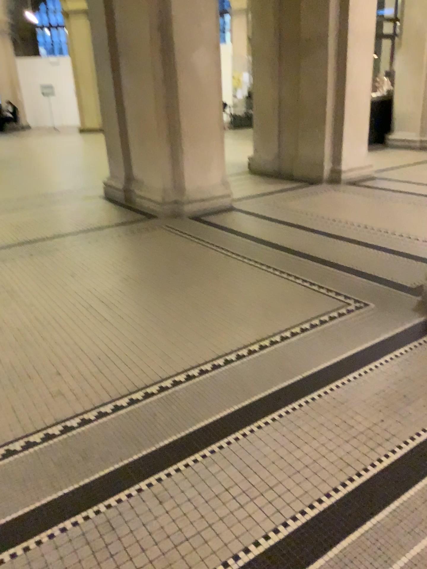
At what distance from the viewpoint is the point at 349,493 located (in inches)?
64.8

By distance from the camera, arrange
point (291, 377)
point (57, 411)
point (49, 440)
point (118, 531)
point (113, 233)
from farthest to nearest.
point (113, 233) > point (291, 377) > point (57, 411) > point (49, 440) > point (118, 531)

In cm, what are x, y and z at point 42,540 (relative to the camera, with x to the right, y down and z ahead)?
(-55, 85, 153)

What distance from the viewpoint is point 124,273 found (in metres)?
3.80

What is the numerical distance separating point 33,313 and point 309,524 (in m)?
2.31

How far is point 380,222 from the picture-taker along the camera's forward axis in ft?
15.6

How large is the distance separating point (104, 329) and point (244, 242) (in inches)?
73.8

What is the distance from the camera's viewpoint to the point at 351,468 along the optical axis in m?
1.75

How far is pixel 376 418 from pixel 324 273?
1.69 metres

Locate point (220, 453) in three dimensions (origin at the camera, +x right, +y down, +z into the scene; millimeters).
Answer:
(30, 693, 1860)

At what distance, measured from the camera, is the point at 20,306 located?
3.29m

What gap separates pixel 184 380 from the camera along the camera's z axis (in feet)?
7.75

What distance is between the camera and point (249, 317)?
2.94 metres

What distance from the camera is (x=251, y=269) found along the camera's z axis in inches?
147

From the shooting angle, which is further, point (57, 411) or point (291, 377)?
point (291, 377)

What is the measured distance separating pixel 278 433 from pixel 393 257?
239 centimetres

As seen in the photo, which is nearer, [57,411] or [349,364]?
[57,411]

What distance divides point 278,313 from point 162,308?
0.77 meters

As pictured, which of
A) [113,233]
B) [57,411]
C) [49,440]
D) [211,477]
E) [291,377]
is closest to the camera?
[211,477]

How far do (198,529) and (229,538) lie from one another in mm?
107

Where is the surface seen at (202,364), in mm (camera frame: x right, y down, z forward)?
(-54, 456, 2486)

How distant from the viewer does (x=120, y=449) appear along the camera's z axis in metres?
1.91

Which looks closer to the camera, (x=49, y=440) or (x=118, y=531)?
(x=118, y=531)
